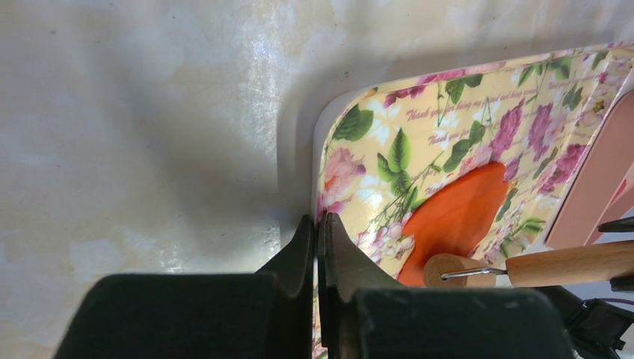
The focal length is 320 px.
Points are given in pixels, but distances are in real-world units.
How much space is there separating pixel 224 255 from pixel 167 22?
88 mm

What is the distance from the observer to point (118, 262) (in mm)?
108

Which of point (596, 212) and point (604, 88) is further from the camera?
point (596, 212)

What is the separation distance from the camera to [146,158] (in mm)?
97

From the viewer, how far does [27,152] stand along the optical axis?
0.263 feet

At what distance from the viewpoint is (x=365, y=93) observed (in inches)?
4.80

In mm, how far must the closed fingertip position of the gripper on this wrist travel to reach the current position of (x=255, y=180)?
41

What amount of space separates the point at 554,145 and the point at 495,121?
128mm

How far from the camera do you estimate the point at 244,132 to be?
0.364 feet

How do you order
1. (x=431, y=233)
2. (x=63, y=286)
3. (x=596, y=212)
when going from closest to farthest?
(x=63, y=286) → (x=431, y=233) → (x=596, y=212)

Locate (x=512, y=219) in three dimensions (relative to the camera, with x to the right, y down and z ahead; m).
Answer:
(0.185, 0.039, 0.312)

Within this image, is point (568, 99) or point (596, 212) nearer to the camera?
point (568, 99)

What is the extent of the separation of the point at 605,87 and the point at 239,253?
1.064 feet

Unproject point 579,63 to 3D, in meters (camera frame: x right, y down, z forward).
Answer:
(0.184, -0.082, 0.228)

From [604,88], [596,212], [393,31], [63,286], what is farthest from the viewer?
[596,212]

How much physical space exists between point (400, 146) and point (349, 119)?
0.130 ft

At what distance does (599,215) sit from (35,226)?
50.8 centimetres

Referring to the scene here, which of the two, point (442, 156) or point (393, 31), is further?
point (442, 156)

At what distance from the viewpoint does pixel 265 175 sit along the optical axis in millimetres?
125

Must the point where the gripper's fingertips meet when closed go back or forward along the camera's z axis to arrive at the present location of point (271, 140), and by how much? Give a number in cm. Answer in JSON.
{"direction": "back", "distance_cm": 3.1}

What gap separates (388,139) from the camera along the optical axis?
0.485ft

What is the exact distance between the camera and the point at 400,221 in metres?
0.19

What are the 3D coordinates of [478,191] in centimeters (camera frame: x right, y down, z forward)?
(11.0, 0.8, 22.7)

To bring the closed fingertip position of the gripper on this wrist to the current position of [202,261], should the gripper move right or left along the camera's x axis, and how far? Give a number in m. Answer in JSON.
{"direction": "left", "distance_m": 0.048}

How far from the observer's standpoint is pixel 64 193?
0.09m

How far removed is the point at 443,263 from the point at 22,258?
8.81 inches

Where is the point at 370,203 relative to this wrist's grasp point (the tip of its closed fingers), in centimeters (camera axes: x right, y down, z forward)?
(2.4, -0.7, 1.5)
